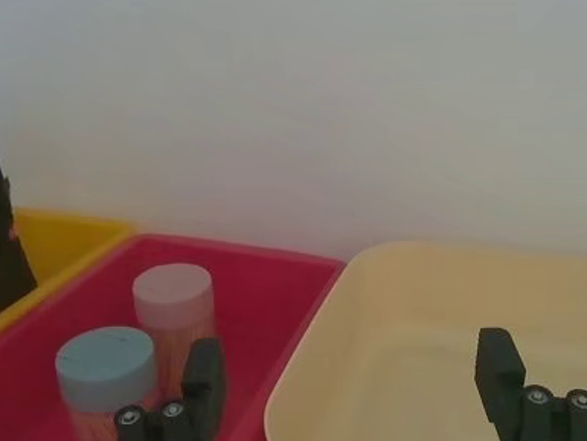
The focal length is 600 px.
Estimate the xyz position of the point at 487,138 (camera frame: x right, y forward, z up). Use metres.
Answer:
(0.135, 0.413, 0.057)

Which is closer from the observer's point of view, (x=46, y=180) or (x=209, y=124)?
(x=209, y=124)

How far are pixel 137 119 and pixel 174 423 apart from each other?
39.5cm

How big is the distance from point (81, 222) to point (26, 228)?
0.056m

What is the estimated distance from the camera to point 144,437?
0.146 metres

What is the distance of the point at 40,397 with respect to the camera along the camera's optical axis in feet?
1.262

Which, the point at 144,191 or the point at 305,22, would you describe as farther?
the point at 144,191

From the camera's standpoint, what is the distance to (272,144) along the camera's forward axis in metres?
0.475

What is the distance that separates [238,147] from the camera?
0.486 metres

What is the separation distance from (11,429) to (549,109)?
0.394 metres

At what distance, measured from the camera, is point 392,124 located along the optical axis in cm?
43.4

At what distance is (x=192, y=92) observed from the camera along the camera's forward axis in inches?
18.85

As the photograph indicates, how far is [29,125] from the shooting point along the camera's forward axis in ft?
1.786

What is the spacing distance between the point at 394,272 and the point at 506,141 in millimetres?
124

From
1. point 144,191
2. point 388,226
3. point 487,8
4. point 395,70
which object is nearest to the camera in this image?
point 487,8

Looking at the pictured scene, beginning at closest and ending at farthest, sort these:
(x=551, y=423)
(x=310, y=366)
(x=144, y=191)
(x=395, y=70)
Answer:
(x=551, y=423) < (x=310, y=366) < (x=395, y=70) < (x=144, y=191)

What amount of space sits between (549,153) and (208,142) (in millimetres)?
261

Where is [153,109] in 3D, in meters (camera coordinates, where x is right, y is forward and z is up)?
(-0.113, 0.497, 0.090)

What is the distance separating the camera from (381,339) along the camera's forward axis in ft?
1.479

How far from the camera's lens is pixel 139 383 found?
0.307m

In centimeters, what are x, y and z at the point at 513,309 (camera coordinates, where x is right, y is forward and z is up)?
(16.3, 43.4, -6.6)

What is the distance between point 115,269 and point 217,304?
8.1 cm
